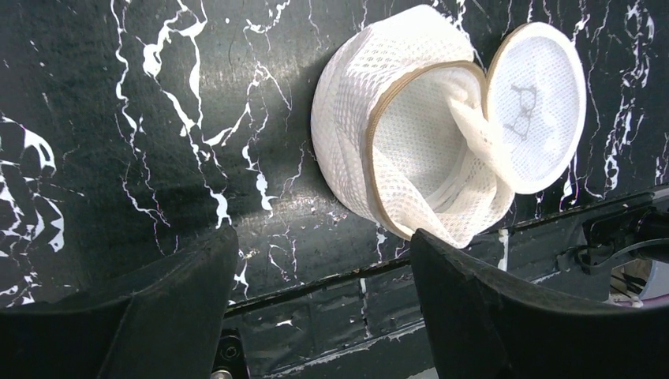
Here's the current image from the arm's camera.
### How far must I translate sideways so my jaws align with the white laundry bag located at x=439, y=138? Tell me briefly.
Approximately 10.3 cm to the right.

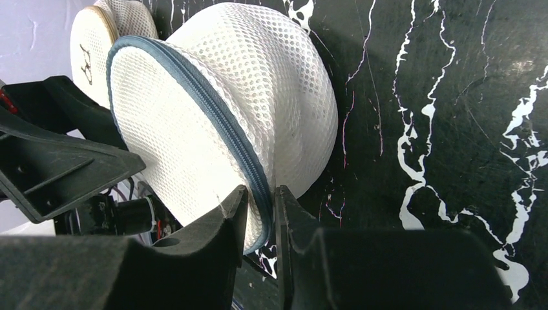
### How far must I translate sideways so my jaws align with the blue zipper located at x=190, y=80? Tell me briefly.
Approximately 3.1 cm to the left.

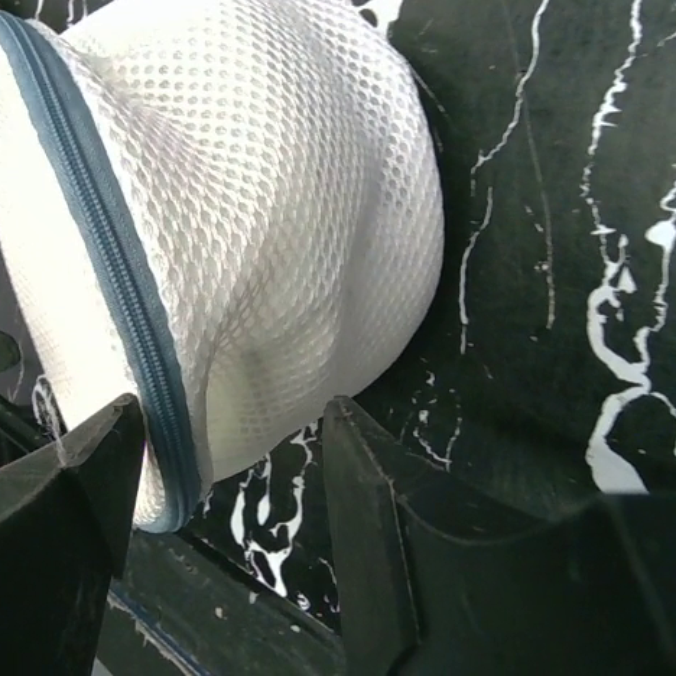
### How far must I translate sideways so my jaws align with the blue zipper located at x=59, y=111? Tell me briefly.
Approximately 3.1 cm to the left.

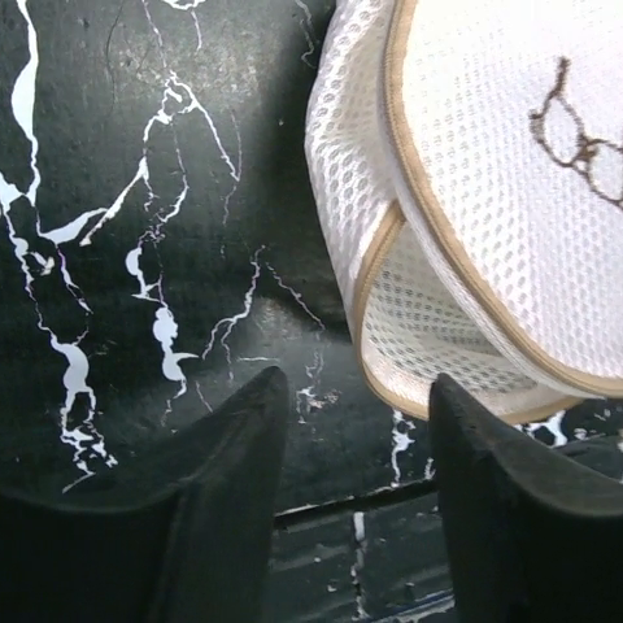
### How far must I translate sideways so my jaws align with the laundry bag located at x=526, y=200? Tell me briefly.
Approximately 5.1 cm to the right.

